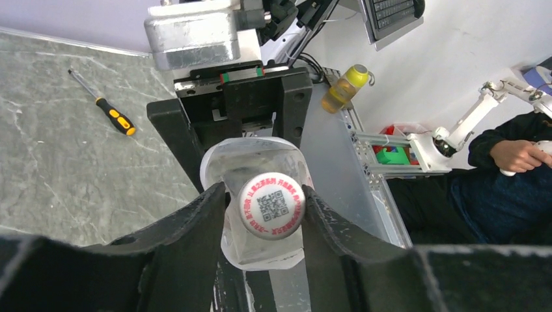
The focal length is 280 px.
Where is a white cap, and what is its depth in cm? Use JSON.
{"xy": [271, 196], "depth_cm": 12.3}
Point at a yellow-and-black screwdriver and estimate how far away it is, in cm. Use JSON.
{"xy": [123, 125], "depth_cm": 56.9}
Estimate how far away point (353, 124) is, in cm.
96.9
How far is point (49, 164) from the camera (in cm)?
50.0
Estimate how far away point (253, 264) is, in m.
0.174
